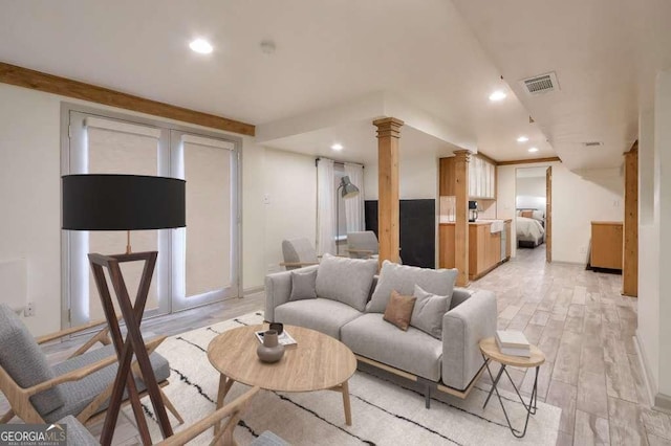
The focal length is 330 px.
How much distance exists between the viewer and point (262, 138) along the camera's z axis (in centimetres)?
474

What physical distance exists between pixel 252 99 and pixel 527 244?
9.63 m

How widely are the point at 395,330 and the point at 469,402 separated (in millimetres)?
644

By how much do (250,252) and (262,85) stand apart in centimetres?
249

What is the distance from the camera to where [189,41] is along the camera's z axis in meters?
2.40

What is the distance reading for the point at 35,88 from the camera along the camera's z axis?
116 inches

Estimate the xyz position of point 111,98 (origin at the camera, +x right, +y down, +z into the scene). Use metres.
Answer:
(-2.32, -1.29, 3.39)

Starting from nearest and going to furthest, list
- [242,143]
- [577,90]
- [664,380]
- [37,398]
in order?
1. [37,398]
2. [664,380]
3. [577,90]
4. [242,143]

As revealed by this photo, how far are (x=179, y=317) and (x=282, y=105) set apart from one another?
281 cm

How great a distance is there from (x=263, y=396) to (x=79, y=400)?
3.42 feet

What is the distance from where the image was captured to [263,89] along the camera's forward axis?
3352mm

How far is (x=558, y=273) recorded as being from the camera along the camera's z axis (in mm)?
6465

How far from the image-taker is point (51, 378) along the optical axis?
1.51 metres

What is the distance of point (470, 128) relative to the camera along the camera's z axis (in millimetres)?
4816

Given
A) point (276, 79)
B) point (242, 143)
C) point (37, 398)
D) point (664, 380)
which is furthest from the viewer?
point (242, 143)

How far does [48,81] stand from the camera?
3.01 meters

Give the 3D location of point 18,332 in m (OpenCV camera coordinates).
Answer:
(-1.38, 0.48, 1.42)

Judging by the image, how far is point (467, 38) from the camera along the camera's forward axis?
2322 mm

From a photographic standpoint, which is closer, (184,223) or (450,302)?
(184,223)

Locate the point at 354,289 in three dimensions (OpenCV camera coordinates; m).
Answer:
(0.18, 0.61, 2.98)

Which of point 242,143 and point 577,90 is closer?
point 577,90

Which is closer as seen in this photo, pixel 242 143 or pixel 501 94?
pixel 501 94

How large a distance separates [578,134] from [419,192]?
252cm
